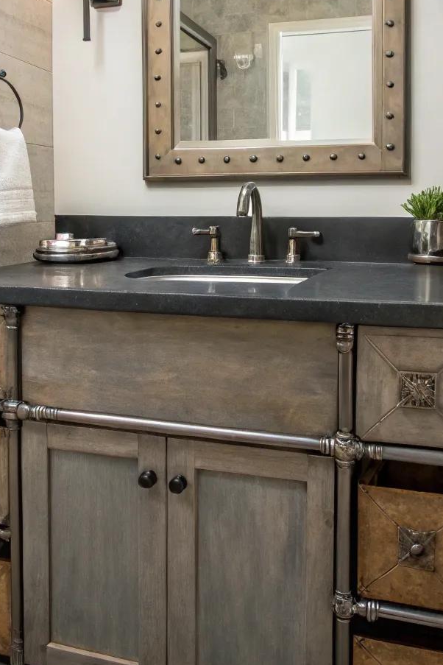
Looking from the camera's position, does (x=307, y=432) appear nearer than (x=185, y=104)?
Yes

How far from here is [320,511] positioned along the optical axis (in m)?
1.22

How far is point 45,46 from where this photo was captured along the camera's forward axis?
2.05 meters

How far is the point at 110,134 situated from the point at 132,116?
90 millimetres

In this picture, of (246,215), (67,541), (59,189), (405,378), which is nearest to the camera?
(405,378)

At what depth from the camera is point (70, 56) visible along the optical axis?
81.6 inches

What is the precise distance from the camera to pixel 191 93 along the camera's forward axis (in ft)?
6.38

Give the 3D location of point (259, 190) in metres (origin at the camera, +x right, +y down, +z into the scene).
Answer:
(0.10, -0.39, 1.93)

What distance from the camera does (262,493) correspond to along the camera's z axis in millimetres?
1264

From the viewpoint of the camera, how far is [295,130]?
1860mm

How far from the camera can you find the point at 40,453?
4.59 feet

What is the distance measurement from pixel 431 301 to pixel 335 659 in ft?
2.10

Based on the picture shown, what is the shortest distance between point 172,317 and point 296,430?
0.97 ft

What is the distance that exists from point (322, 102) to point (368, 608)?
1.23 m

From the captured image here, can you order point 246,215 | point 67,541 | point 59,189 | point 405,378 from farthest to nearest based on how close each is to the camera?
point 59,189, point 246,215, point 67,541, point 405,378

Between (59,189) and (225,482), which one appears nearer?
(225,482)

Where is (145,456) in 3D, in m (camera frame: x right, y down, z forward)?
(-0.14, 0.23, 1.32)

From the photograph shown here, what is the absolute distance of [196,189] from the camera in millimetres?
1993

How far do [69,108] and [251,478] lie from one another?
1.35 metres

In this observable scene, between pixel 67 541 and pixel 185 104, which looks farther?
pixel 185 104

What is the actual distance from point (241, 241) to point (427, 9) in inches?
29.5

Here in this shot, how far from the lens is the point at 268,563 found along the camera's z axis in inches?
50.1

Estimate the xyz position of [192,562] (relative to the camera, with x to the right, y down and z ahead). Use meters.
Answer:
(-0.05, 0.42, 1.31)
